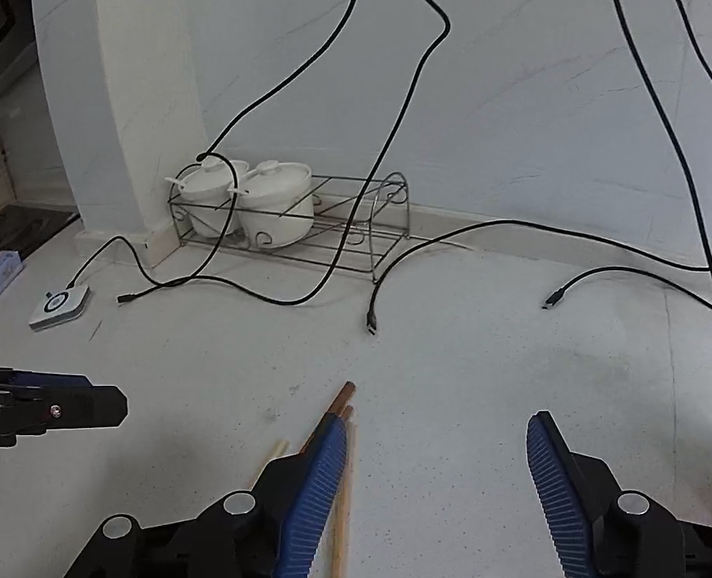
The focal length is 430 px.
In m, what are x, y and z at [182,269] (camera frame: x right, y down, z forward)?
(-0.224, -0.026, 0.523)

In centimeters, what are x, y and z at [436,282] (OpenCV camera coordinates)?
(8.1, -0.7, 42.9)

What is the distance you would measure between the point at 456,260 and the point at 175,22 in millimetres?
492

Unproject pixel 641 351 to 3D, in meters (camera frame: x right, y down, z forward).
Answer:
(0.241, 0.052, 0.309)

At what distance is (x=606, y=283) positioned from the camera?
390 mm

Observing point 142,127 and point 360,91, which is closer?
point 360,91

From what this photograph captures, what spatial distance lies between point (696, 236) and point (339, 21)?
0.437m

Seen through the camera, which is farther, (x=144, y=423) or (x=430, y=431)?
(x=144, y=423)

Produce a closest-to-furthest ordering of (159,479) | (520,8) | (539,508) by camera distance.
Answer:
(539,508) < (159,479) < (520,8)

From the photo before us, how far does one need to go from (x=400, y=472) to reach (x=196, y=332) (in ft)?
0.831

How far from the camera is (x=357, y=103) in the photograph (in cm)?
45.3

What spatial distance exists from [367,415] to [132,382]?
0.761ft

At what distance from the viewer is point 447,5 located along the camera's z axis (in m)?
0.342

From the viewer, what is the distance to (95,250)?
58.6 cm

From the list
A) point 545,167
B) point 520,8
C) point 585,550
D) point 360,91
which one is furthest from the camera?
point 360,91

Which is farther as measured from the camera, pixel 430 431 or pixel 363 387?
pixel 363 387

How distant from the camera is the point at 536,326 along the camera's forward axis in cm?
35.7

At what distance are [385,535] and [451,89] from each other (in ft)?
1.283

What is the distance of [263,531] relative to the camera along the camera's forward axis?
74 millimetres

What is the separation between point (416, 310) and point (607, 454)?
21.2cm

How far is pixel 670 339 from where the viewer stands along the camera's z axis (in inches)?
12.31

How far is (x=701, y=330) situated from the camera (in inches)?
12.30

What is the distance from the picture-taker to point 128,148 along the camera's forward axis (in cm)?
47.4
